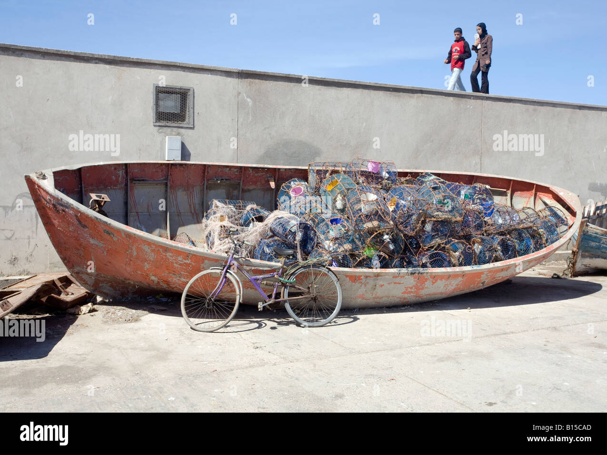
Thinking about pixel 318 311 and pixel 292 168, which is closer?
pixel 318 311

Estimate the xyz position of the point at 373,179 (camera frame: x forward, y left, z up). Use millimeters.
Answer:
(9144, -1214, 836)

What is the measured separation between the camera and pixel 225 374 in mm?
4694

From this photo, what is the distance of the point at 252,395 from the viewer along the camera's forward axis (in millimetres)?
4271

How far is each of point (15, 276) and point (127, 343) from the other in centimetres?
377

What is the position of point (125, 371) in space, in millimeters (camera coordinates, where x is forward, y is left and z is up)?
(4698, 1595, -1290)

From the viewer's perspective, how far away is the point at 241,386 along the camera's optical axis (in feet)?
14.6

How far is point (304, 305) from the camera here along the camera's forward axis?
255 inches

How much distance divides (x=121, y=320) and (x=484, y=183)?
24.7 ft

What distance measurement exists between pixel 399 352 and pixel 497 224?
12.9 ft

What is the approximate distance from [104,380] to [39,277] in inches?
140

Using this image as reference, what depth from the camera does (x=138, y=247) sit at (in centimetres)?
598

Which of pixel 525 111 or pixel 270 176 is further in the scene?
pixel 525 111

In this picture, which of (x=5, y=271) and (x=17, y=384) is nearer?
(x=17, y=384)

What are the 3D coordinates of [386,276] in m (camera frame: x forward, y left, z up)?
(6.83, -1.09, -0.64)

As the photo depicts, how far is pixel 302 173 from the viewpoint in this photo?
366 inches

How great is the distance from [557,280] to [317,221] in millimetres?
5610

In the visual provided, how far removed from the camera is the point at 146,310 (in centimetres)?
672

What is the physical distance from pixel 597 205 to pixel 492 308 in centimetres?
573

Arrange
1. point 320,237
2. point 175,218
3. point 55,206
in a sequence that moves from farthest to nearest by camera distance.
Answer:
point 175,218 → point 320,237 → point 55,206

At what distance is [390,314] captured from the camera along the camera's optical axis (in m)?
7.05

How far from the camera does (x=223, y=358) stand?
5.13m
